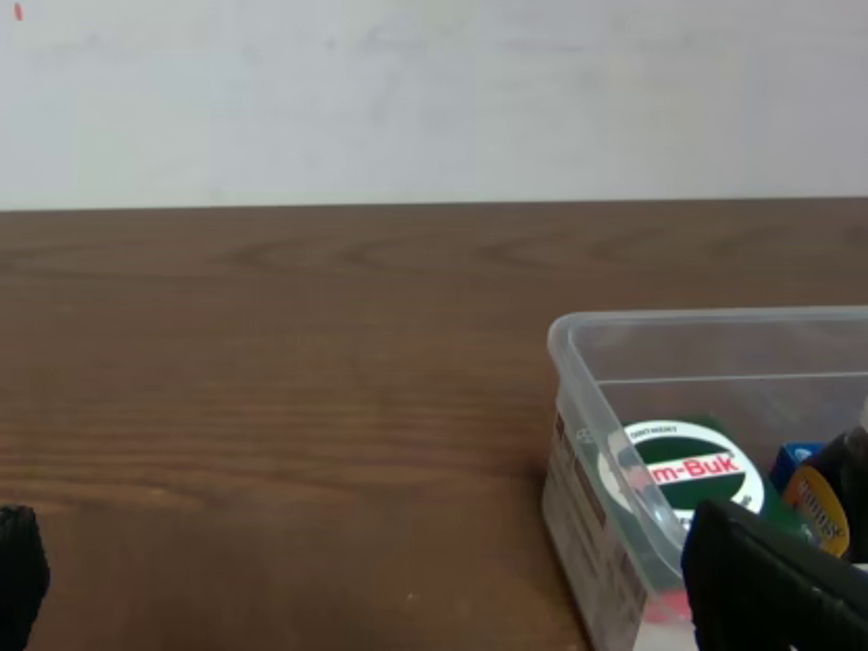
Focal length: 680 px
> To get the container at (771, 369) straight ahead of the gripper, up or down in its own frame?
It's down in the gripper's frame.
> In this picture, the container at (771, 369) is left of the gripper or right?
Looks like right.
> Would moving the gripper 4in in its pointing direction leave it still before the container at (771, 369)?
yep
